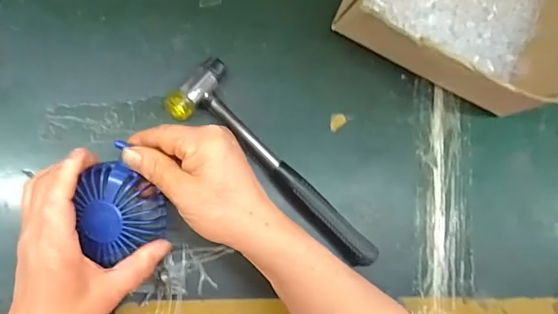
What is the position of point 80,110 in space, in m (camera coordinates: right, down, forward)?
(-0.177, -0.042, 0.365)

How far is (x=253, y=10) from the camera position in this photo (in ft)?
1.416

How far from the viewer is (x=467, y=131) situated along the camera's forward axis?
0.480 metres

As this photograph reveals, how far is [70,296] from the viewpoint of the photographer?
0.278 meters

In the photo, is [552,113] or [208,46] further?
[552,113]

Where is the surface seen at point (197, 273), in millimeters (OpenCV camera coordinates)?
(-75, 106, 376)

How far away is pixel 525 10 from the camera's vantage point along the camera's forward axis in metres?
0.502

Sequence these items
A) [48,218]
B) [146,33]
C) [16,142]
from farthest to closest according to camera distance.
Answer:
[146,33]
[16,142]
[48,218]

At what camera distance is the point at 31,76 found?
0.354m

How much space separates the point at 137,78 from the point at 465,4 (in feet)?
1.075

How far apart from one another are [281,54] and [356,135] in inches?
4.21

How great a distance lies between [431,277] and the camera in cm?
44.7

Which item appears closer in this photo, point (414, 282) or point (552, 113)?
point (414, 282)

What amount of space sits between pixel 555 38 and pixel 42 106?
0.472 m

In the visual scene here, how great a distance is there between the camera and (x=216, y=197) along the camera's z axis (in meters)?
0.298

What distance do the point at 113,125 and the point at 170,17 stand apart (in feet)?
0.372

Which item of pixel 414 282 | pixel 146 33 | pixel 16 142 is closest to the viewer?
pixel 16 142

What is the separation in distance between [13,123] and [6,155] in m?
0.029

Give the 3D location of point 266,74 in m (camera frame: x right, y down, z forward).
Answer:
(-0.015, -0.077, 0.430)

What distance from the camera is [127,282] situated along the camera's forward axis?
12.03 inches

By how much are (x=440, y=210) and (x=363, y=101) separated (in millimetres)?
133

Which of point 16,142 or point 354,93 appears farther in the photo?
point 354,93

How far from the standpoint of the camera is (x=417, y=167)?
0.463m
